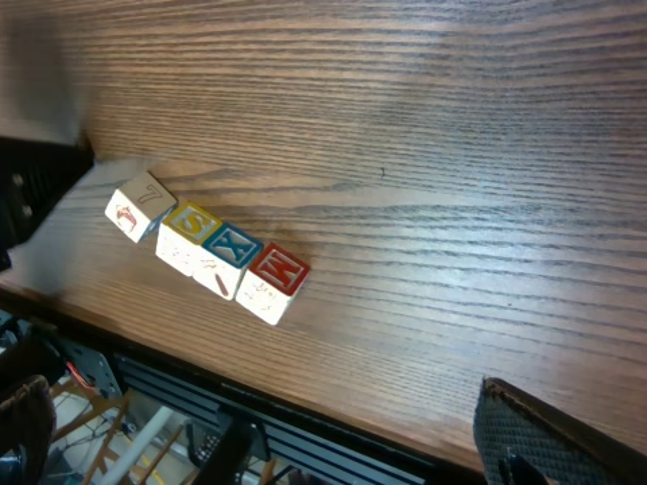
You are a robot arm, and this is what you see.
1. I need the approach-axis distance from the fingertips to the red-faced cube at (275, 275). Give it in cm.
15.1
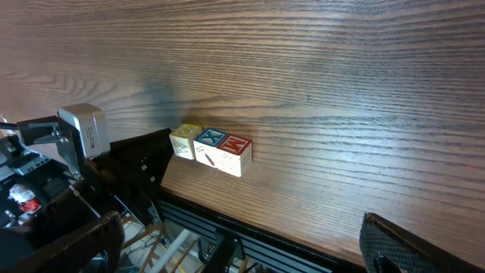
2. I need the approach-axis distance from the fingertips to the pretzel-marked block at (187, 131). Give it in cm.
19.5
